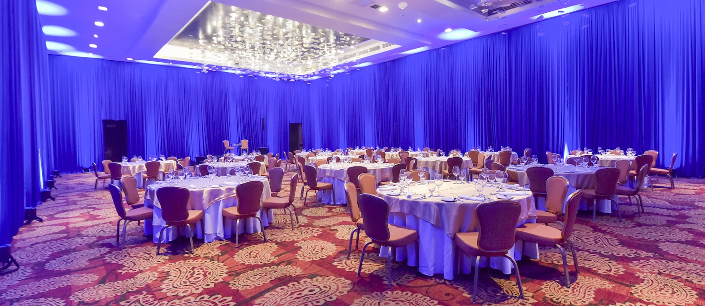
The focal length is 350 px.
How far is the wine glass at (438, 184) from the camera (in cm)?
418.0
